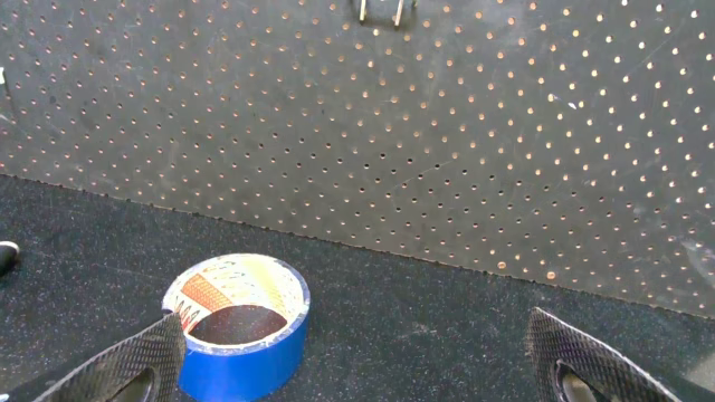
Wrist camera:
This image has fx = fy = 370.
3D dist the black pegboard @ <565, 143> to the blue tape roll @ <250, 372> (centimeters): 30.6
